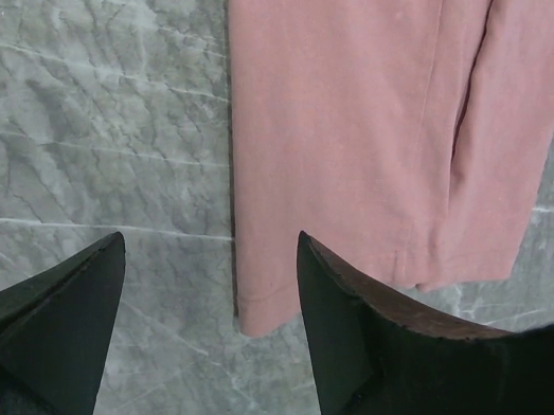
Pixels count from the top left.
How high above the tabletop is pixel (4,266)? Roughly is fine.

0 centimetres

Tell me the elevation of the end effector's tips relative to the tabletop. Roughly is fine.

7 centimetres

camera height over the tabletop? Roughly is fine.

19 centimetres

